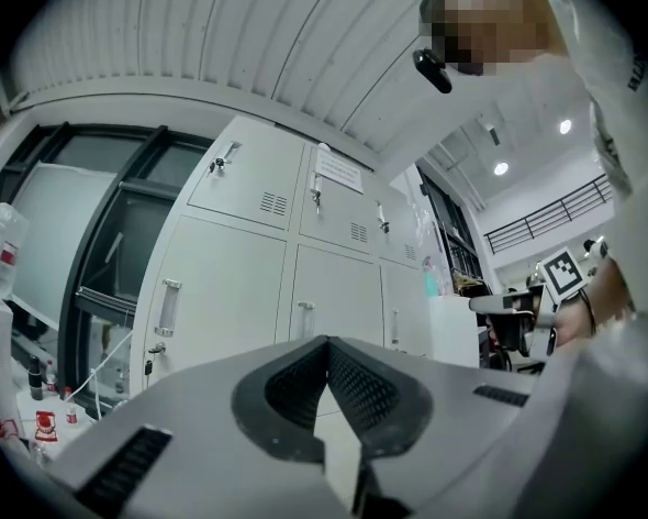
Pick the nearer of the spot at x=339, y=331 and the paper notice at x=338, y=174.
spot at x=339, y=331

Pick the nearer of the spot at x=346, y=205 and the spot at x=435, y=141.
spot at x=346, y=205

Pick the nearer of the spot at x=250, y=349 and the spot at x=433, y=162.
spot at x=250, y=349

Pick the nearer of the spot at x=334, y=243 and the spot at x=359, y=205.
spot at x=334, y=243

